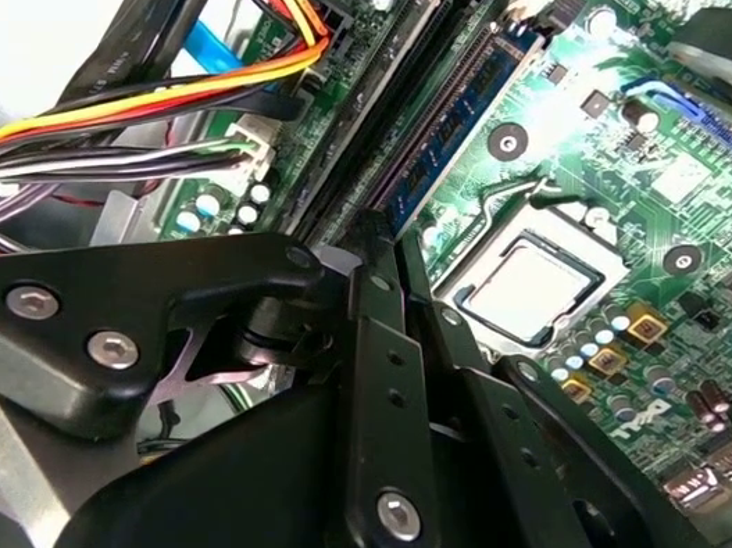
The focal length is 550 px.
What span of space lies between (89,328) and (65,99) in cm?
6.8

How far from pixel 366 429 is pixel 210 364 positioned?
43 millimetres

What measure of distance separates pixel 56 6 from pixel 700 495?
1.019ft

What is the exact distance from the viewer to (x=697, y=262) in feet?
0.613

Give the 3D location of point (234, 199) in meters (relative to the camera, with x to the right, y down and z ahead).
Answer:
(-0.043, -0.024, 0.178)

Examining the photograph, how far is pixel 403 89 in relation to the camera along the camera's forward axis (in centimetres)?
15.6

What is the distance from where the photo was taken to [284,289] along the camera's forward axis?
0.109m

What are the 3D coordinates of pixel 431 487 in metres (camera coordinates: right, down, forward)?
(0.009, 0.028, 0.072)

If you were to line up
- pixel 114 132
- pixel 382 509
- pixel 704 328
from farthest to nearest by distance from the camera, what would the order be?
pixel 704 328 > pixel 114 132 > pixel 382 509

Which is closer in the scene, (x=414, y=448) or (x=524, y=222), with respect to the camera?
(x=414, y=448)

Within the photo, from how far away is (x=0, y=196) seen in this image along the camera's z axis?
125mm

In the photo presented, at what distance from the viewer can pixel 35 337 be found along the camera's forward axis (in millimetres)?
67

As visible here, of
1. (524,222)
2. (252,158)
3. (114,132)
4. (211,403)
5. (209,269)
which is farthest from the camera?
(211,403)

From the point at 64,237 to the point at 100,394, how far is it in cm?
16.6

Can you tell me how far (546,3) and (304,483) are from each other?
120mm

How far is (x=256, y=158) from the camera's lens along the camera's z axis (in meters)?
0.151

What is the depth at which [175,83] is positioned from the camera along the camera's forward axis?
0.115 metres

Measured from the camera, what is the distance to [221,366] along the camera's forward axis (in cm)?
10.7

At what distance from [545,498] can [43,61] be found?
0.635 feet

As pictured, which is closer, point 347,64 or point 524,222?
point 347,64

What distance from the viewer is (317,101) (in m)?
0.163

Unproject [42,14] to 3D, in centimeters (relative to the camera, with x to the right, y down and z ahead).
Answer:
(-10.3, -8.3, 17.0)

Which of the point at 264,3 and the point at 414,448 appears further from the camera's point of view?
the point at 264,3
